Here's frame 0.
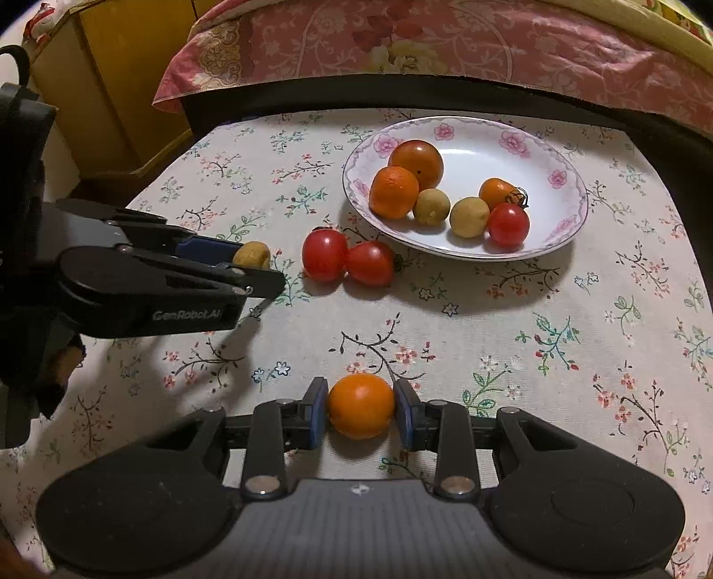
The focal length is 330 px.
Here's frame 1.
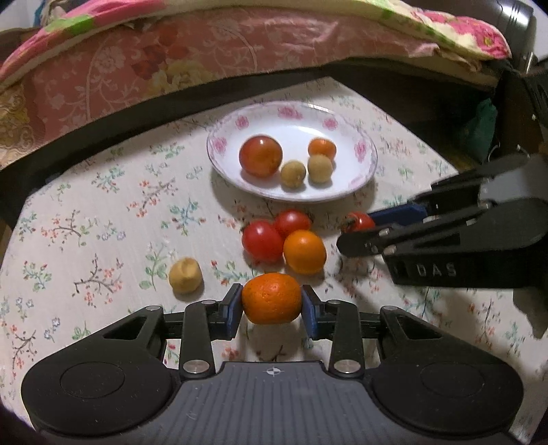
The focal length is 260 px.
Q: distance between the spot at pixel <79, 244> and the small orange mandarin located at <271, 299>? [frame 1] around 20.6 centimeters
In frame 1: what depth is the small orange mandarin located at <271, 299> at around 13.3 centimeters
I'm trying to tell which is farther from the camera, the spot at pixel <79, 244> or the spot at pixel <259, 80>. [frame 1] the spot at pixel <259, 80>
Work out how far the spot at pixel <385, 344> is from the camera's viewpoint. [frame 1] around 8.1 centimeters
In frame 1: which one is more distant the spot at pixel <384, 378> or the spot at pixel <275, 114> the spot at pixel <275, 114>
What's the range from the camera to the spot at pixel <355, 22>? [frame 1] around 34.5 centimeters
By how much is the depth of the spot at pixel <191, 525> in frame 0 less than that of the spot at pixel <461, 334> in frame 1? 12.8 centimeters
